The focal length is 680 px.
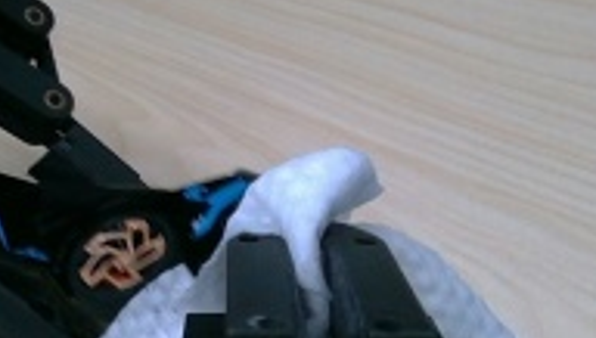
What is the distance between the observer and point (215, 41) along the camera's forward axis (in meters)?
0.320

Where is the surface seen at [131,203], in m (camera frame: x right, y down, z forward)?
(-0.041, 0.008, 0.161)

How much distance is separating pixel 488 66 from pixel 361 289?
0.208m

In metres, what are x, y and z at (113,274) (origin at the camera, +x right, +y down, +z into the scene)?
(-0.044, 0.025, 0.154)

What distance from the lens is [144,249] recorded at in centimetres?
15.8

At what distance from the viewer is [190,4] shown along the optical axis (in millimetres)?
351

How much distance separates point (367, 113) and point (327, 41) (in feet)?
0.185

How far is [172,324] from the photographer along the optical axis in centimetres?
10.9

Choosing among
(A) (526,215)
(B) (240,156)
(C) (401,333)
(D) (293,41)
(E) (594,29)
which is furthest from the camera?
(D) (293,41)

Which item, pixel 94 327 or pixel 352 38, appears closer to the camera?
pixel 94 327

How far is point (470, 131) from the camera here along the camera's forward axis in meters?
0.249

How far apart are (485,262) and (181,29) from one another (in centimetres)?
19.7

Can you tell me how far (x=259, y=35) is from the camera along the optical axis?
0.318m

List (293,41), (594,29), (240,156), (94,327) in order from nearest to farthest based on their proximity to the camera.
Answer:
(94,327)
(240,156)
(594,29)
(293,41)

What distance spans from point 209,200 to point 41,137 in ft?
0.146

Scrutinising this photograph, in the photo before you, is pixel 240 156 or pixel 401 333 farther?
pixel 240 156

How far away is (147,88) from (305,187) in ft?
0.663

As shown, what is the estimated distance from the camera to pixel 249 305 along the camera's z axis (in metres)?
0.080

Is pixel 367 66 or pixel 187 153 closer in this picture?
pixel 187 153

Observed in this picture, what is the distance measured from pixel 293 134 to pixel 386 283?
17.7 centimetres

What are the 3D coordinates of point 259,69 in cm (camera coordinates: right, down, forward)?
(-1.8, -4.3, 29.8)

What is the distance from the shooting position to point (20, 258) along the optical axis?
152mm

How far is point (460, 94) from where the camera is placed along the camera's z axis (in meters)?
0.265
